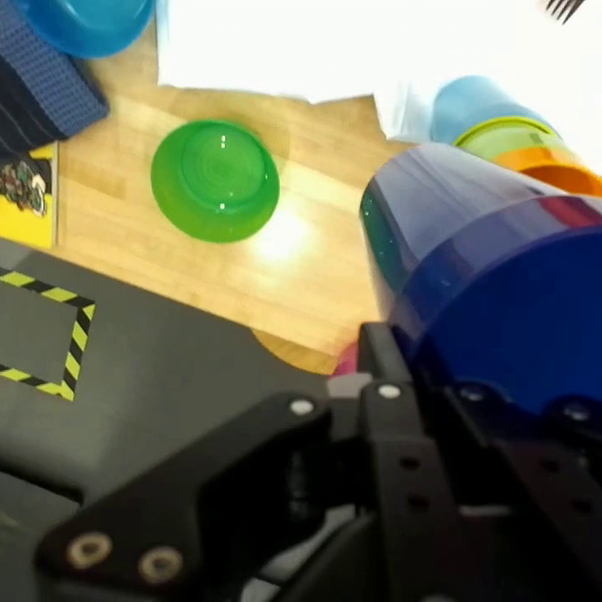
1. Express the location of the dark blue cup relative to the camera as a 3D vector in millimeters, with the axes being x forward, y left, z up.
(195, -96, -8)
